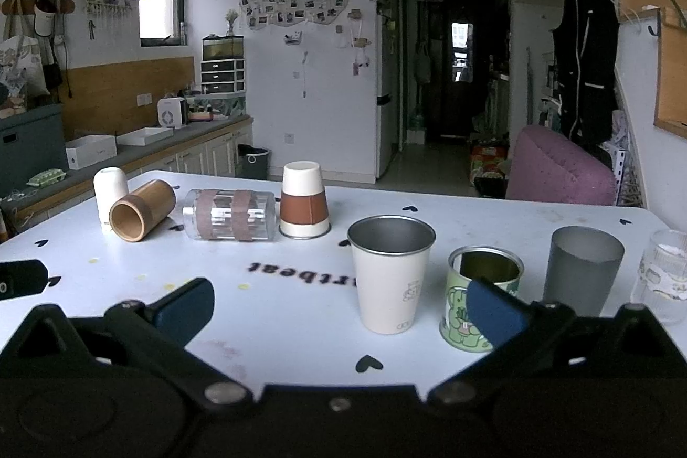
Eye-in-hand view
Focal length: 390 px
Splitting the picture with one vertical line so the white steel cup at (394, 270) and the cardboard tube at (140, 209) land on different sides, which side gets the cardboard tube: right or left?
left

Which direction, right or left, would a camera pan that heads away from the cardboard tube?
right

If depth keying removed only the more distant of the cardboard tube and the white steel cup, would the white steel cup stay in the picture?
yes

